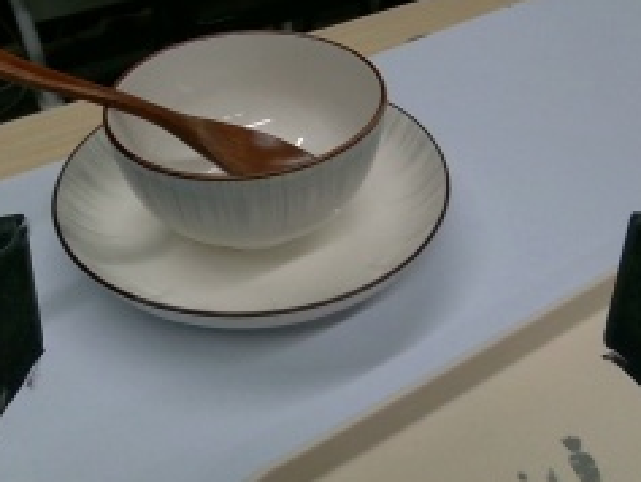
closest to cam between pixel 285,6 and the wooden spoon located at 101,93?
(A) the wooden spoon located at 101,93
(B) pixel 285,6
A
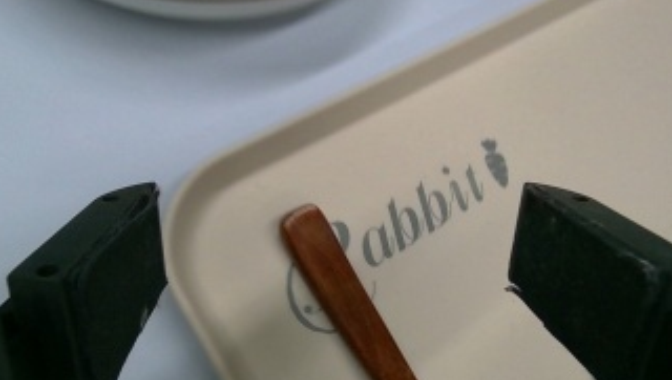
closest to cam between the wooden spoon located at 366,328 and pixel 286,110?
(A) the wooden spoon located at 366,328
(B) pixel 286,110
A
